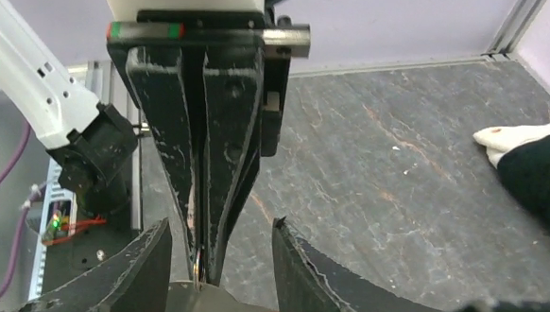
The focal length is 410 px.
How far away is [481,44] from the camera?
2.934 feet

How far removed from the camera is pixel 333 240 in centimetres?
52.4

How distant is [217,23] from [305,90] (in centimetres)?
56.9

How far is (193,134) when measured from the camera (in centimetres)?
17.1

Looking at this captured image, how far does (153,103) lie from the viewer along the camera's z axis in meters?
0.158

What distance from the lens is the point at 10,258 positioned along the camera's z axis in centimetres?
44.0

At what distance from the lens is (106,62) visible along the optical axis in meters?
0.715

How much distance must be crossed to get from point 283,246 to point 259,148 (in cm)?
11.1

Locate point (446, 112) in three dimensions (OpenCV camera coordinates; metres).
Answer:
(0.277, -0.071, 0.712)

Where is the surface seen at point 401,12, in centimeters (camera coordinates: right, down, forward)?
(22.5, -25.9, 79.1)

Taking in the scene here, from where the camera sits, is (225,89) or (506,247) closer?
(225,89)

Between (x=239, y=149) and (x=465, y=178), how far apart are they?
20.85 inches

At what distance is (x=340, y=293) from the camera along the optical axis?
0.267 feet

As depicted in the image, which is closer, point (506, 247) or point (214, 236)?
point (214, 236)

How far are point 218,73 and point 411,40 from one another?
77.7 centimetres

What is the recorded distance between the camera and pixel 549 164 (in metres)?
0.525

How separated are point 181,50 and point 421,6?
0.739 meters

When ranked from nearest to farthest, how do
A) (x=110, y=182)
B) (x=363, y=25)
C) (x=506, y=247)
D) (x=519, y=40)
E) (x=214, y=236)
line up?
(x=214, y=236), (x=110, y=182), (x=506, y=247), (x=363, y=25), (x=519, y=40)

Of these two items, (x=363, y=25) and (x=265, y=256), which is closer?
(x=265, y=256)

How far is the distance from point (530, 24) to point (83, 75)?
829 millimetres

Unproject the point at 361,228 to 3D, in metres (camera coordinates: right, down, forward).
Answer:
(0.110, 0.094, 0.541)

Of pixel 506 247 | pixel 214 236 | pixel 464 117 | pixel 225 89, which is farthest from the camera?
pixel 464 117

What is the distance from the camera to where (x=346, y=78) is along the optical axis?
0.747 meters
